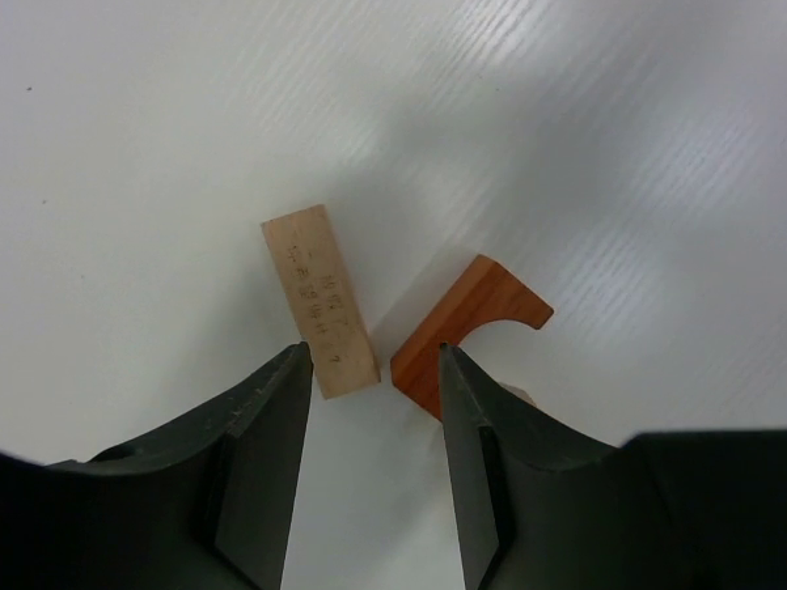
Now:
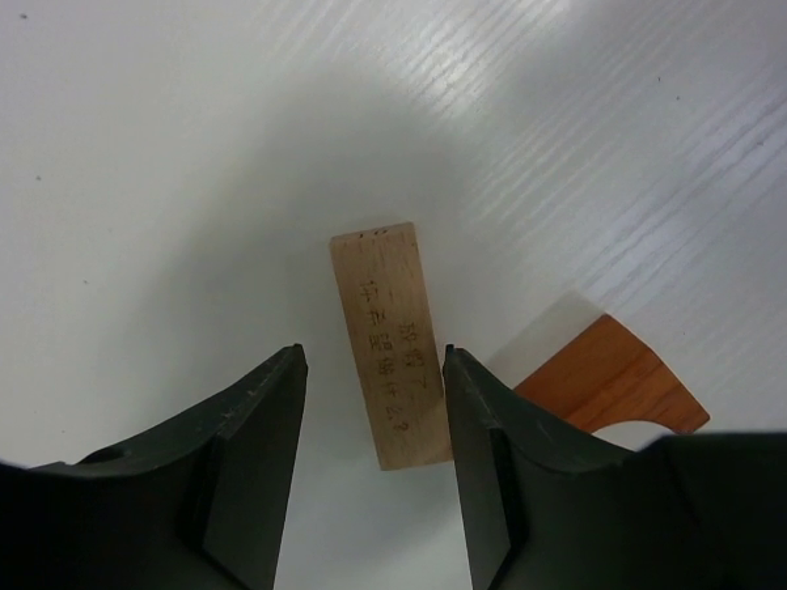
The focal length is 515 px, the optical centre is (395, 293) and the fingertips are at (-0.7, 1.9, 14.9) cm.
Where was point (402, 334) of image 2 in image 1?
[323, 284]
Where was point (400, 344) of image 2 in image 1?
[322, 292]
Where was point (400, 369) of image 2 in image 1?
[325, 312]
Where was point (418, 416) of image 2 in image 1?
[345, 349]
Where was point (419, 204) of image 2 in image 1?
[325, 189]
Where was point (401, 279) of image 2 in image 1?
[317, 242]
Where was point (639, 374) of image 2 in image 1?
[493, 282]
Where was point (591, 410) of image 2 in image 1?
[462, 314]
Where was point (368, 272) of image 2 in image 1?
[291, 240]
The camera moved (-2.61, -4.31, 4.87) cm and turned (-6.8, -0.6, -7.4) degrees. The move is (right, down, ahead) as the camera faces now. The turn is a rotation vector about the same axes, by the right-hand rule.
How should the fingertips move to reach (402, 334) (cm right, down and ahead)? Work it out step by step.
In image 1: (323, 284)
Lens distortion: small
Corrected for the turn = (323, 284) rotated by (6.8, 0.6, 7.4) degrees = (334, 214)
Parallax in y = 214 - 334 = -120 px
Pixels from centre = 214 - 293 = -79 px
Depth = (focal length * move down - pixels from centre * move ahead) / parallax = (515 * (-4.31) - (-79) * 4.87) / (-120) = (-2219.65 - (-384.73)) / (-120) = -1834.92 / (-120) = 15.3 cm
Right of the camera = (x - centre x) * depth / focal length = (402 - 395) * 15.3 / 515 = 0.2 cm
Down from the camera = (y - centre y) * depth / focal length = (334 - 293) * 15.3 / 515 = 1.2 cm
Offset = (right, down, depth) - fingertips = (0.2, 1.2, 15.3) - (-0.7, 1.9, 14.9) = (0.9, -0.7, 0.4) cm
Between the fingers? maybe
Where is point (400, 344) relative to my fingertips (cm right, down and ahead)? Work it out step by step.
In image 1: (322, 292)
Lens distortion: small
Corrected for the turn = (322, 292) rotated by (6.8, 0.6, 7.4) degrees = (332, 222)
Parallax in y = 222 - 344 = -122 px
Pixels from centre = 222 - 293 = -71 px
Depth = (focal length * move down - pixels from centre * move ahead) / parallax = (515 * (-4.31) - (-71) * 4.87) / (-122) = (-2219.65 - (-345.77)) / (-122) = -1873.88 / (-122) = 15.4 cm
Right of the camera = (x - centre x) * depth / focal length = (400 - 395) * 15.4 / 515 = 0.1 cm
Down from the camera = (y - centre y) * depth / focal length = (344 - 293) * 15.4 / 515 = 1.5 cm
Offset = (right, down, depth) - fingertips = (0.1, 1.5, 15.4) - (-0.7, 1.9, 14.9) = (0.8, -0.4, 0.5) cm
Between the fingers? yes
